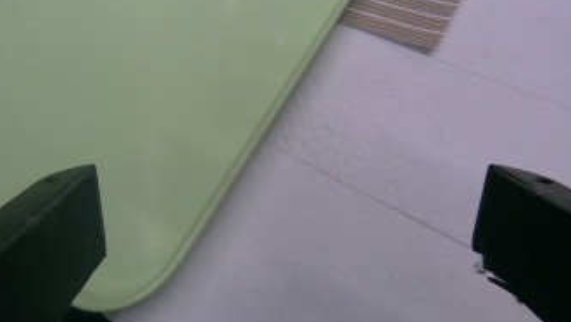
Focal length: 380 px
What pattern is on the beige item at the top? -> Light and brown stripes
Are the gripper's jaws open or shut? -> The gripper's jaws are open.
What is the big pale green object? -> It looks like a flat tray or board with a rounded corner.
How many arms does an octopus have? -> An octopus has eight arms.
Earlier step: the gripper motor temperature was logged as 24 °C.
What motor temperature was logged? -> 24 °C
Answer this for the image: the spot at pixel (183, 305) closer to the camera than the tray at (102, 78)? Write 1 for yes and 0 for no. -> 1
